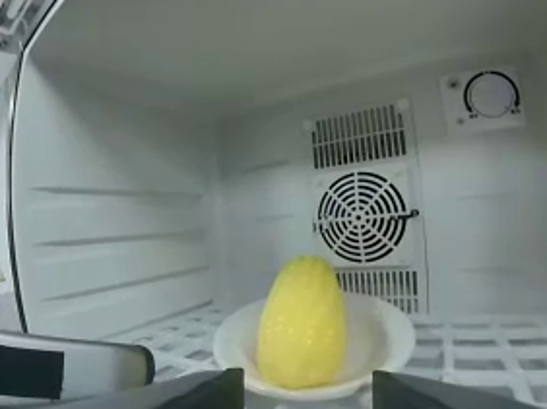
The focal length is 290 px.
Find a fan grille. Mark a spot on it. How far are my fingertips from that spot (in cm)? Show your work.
Where the fingertips would meet: at (288, 363), depth ≈ 10.7 cm
Fan grille: at (363, 210), depth ≈ 25.4 cm
Forward = object depth − fingertip depth = 25.4 − 10.7 = 14.7 cm
Right of the fingertips ≈ 5.7 cm
Down from the fingertips ≈ -6.6 cm
Straight-line distance = √(forward² + right² + down²) = √(14.7² + 5.7² + (-6.6)²) = 17.1 cm
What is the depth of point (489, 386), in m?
0.121
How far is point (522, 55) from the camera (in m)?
0.188
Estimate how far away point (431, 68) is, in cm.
22.5
